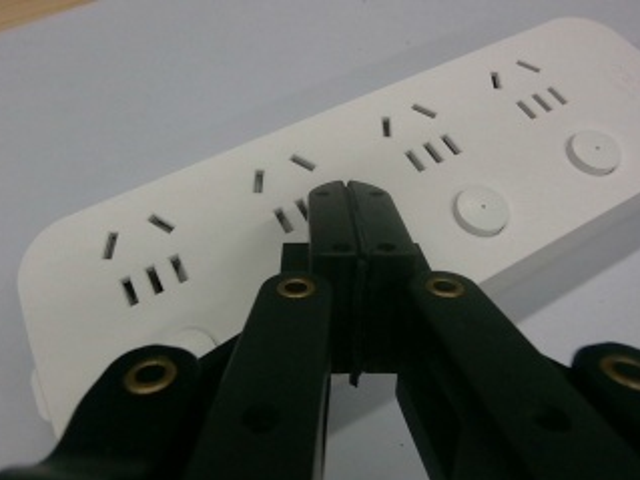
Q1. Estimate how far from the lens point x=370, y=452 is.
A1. Around 4.8 inches.

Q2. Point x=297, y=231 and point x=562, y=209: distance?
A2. Around 2.8 inches.

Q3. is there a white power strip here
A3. Yep.

